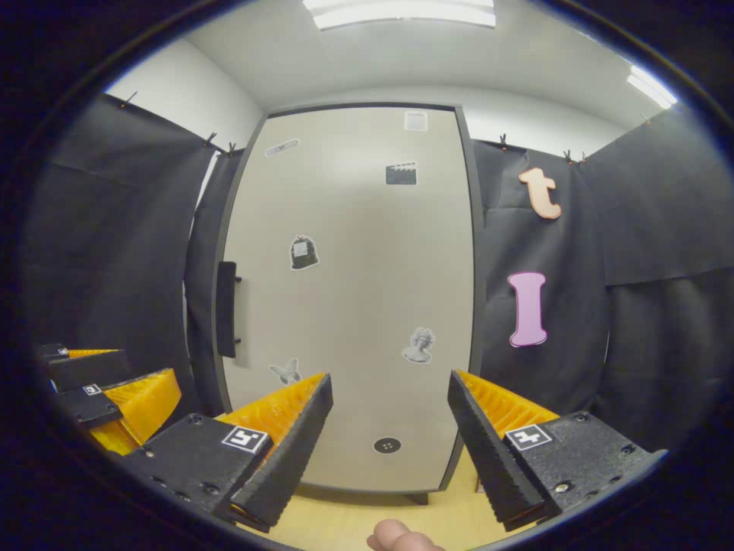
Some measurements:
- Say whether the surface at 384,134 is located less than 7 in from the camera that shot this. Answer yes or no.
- No
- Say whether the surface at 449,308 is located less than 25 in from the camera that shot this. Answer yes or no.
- Yes
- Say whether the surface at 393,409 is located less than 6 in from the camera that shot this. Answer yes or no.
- No
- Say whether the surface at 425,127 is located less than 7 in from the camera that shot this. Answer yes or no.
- No
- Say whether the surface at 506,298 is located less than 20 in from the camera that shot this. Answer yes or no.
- No
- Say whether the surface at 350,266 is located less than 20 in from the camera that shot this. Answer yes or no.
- Yes
